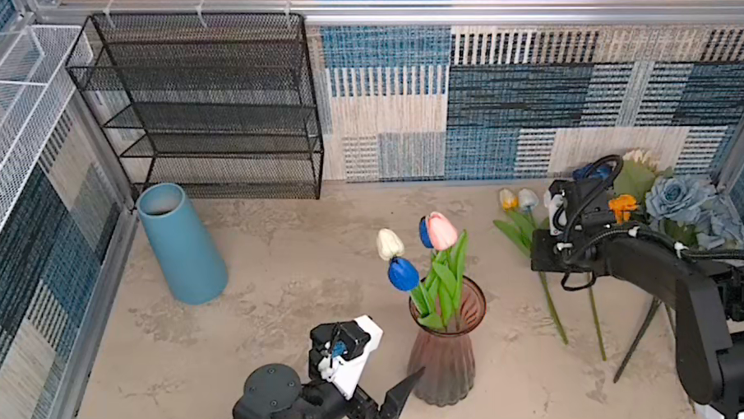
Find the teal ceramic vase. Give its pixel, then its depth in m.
(179, 243), 0.920 m
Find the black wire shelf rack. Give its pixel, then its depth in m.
(206, 104), 1.125 m
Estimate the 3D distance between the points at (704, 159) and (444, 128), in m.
0.54
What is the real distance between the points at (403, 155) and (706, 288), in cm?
72.1
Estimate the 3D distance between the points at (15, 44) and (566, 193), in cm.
81.4
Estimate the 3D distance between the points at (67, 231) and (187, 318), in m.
0.25
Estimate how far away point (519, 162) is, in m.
1.26
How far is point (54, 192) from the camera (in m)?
1.02
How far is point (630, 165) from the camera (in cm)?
114.4
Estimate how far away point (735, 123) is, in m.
1.19
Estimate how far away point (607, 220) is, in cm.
88.2
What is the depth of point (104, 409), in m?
0.94
